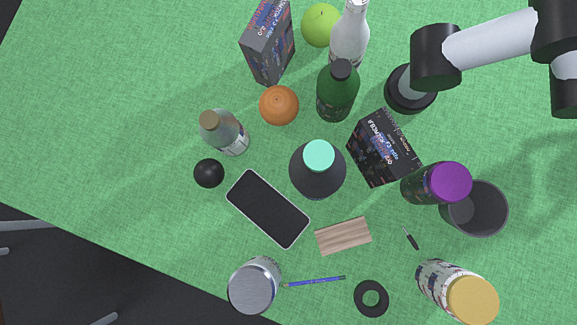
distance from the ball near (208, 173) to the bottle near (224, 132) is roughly 102 millimetres
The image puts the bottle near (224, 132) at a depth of 495 millimetres.
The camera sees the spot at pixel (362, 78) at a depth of 621 millimetres.
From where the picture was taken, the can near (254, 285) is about 477 millimetres away.
